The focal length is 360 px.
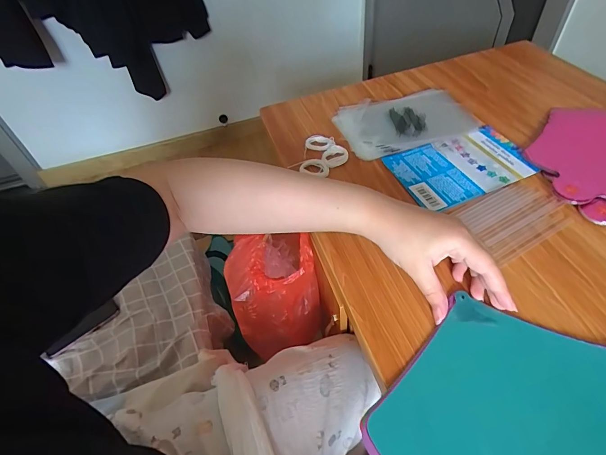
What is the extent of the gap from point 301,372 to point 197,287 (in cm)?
35.8

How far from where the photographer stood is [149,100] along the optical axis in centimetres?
162.1

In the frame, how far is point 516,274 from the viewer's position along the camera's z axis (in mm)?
377

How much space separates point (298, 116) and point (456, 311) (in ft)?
1.372

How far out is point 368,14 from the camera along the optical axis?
178.5 cm

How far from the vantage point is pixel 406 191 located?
1.581ft

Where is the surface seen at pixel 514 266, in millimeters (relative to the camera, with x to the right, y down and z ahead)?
(227, 42, 384)

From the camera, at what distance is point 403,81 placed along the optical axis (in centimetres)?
69.5

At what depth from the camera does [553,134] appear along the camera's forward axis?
51.2 centimetres

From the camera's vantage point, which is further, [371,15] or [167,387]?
[371,15]

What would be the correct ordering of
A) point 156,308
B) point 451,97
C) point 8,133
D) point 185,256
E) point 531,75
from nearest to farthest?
point 451,97 < point 531,75 < point 156,308 < point 185,256 < point 8,133

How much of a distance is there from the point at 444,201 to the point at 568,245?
0.138 m

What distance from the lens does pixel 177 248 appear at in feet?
2.861

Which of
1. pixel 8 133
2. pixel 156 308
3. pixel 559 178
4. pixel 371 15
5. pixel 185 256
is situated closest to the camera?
pixel 559 178

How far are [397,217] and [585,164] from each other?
295mm

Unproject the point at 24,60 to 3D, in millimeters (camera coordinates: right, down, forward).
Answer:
(-1053, -634, 1353)

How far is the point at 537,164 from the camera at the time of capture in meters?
0.483

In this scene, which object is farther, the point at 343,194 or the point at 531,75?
the point at 531,75

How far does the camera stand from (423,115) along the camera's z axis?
567 millimetres

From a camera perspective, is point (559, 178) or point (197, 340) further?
point (197, 340)

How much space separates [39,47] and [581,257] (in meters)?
1.715

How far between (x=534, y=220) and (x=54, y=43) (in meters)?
1.636

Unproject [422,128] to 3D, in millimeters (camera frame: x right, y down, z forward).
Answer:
(183, -152, 549)
